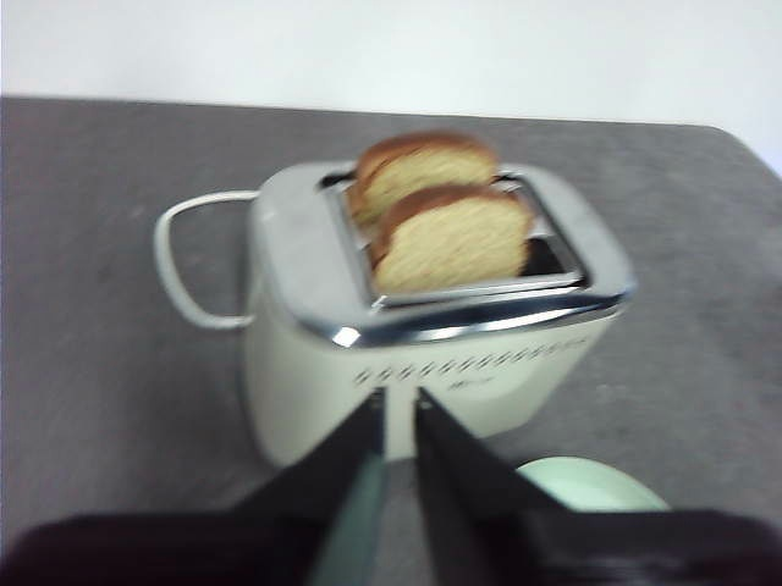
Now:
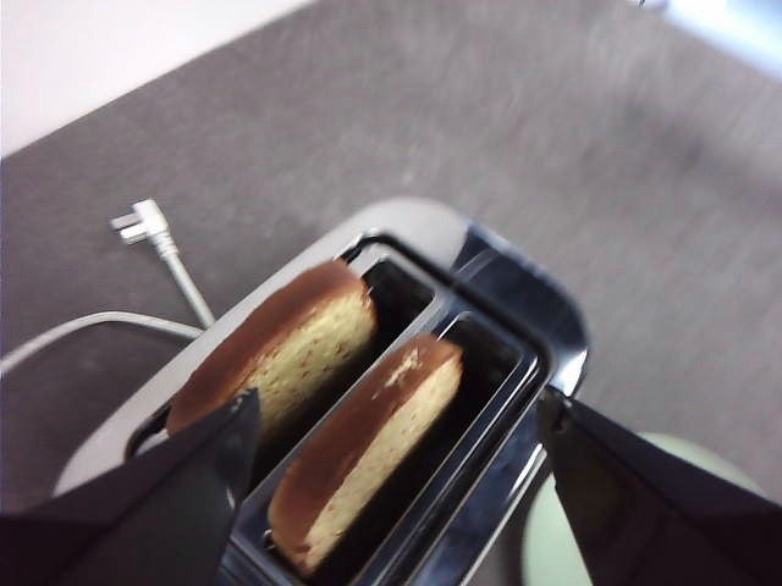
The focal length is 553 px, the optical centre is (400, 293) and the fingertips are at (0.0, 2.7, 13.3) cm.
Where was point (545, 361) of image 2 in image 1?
[585, 281]
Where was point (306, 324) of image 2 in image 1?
[436, 153]
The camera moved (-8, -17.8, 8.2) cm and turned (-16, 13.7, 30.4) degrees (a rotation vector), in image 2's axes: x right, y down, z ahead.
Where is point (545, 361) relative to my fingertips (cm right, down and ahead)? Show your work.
In image 1: (585, 281)
Lens distortion: small
Corrected for the turn = (585, 281) rotated by (16, -13.7, -30.4) degrees = (386, 71)
Disparity in y = 71 - 361 = -290 px
Pixels from centre = 71 - 293 = -222 px
Depth = (focal length * move down - pixels from centre * move ahead) / disparity = (553 * (-17.8) - (-222) * 8.2) / (-290) = (-9843.4 - (-1820.4)) / (-290) = -8023 / (-290) = 27.7 cm
Right of the camera = (x - centre x) * depth / focal length = (545 - 400) * 27.7 / 553 = 7.3 cm
Down from the camera = (y - centre y) * depth / focal length = (361 - 293) * 27.7 / 553 = 3.4 cm
From the fingertips = (right, down, depth) - fingertips = (7.3, 3.4, 27.7) - (0.0, 2.7, 13.3) = (7.3, 0.7, 14.4) cm
Would closing now pinch that exact spot? no
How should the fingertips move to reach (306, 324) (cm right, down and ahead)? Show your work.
In image 1: (436, 153)
Lens distortion: small
Corrected for the turn = (436, 153) rotated by (16, -13.7, -30.4) degrees = (171, 10)
Disparity in y = 10 - 324 = -314 px
Pixels from centre = 10 - 293 = -283 px
Depth = (focal length * move down - pixels from centre * move ahead) / disparity = (553 * (-17.8) - (-283) * 8.2) / (-314) = (-9843.4 - (-2320.6)) / (-314) = -7522.8 / (-314) = 24.0 cm
Right of the camera = (x - centre x) * depth / focal length = (306 - 400) * 24.0 / 553 = -4.1 cm
Down from the camera = (y - centre y) * depth / focal length = (324 - 293) * 24.0 / 553 = 1.3 cm
From the fingertips = (right, down, depth) - fingertips = (-4.1, 1.3, 24.0) - (0.0, 2.7, 13.3) = (-4.1, -1.4, 10.7) cm
Would closing now pinch that exact spot? no
